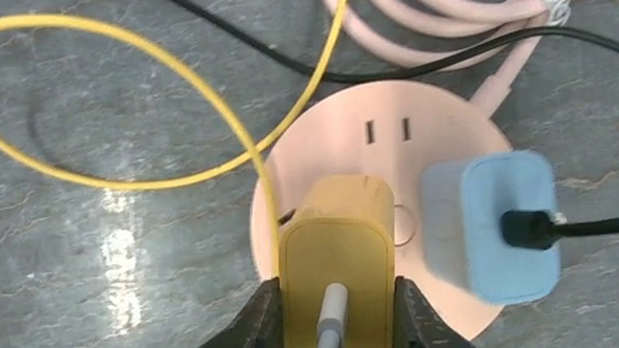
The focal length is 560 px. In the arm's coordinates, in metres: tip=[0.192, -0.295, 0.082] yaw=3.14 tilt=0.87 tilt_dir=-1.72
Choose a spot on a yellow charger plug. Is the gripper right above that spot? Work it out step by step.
Yellow charger plug: pixel (337, 269)
Where the gripper would land: (341, 297)
Error right in the picture ~ -0.004 m
Error up in the picture ~ 0.010 m
Picture right, in the arm's axes = (cos(yaw), sin(yaw)) = (cos(3.14), sin(3.14)) = (-1.000, 0.002)
Picture up, in the arm's axes = (-sin(yaw), cos(yaw)) = (-0.002, -1.000)
Move = error right * picture right + error up * picture up = -0.004 * (-1.000, 0.002) + 0.010 * (-0.002, -1.000) = (0.004, -0.010) m
Target = tip + move = (0.192, -0.295) + (0.004, -0.010) = (0.196, -0.305) m
Length of the move = sqrt(0.004**2 + (-0.010)**2) = 0.011 m
Lined up (within 0.02 m)? 0.011 < 0.02, so yes
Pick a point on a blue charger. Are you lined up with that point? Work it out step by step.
Blue charger: pixel (489, 223)
Where the gripper would land: (341, 297)
Error right in the picture ~ 0.041 m
Error up in the picture ~ 0.020 m
Picture right, in the arm's axes = (cos(yaw), sin(yaw)) = (cos(3.14), sin(3.14)) = (-1.000, 0.002)
Picture up, in the arm's axes = (-sin(yaw), cos(yaw)) = (-0.002, -1.000)
Move = error right * picture right + error up * picture up = 0.041 * (-1.000, 0.002) + 0.020 * (-0.002, -1.000) = (-0.041, -0.020) m
Target = tip + move = (0.192, -0.295) + (-0.041, -0.020) = (0.151, -0.315) m
Length of the move = sqrt((-0.041)**2 + (-0.020)**2) = 0.046 m
Lined up (within 0.02 m)? 0.046 >= 0.02, so no
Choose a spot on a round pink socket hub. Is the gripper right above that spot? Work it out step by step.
Round pink socket hub: pixel (382, 127)
Where the gripper would land: (341, 297)
Error right in the picture ~ 0.021 m
Error up in the picture ~ 0.052 m
Picture right, in the arm's axes = (cos(yaw), sin(yaw)) = (cos(3.14), sin(3.14)) = (-1.000, 0.002)
Picture up, in the arm's axes = (-sin(yaw), cos(yaw)) = (-0.002, -1.000)
Move = error right * picture right + error up * picture up = 0.021 * (-1.000, 0.002) + 0.052 * (-0.002, -1.000) = (-0.021, -0.052) m
Target = tip + move = (0.192, -0.295) + (-0.021, -0.052) = (0.171, -0.347) m
Length of the move = sqrt((-0.021)**2 + (-0.052)**2) = 0.056 m
Lined up (within 0.02 m)? 0.056 >= 0.02, so no
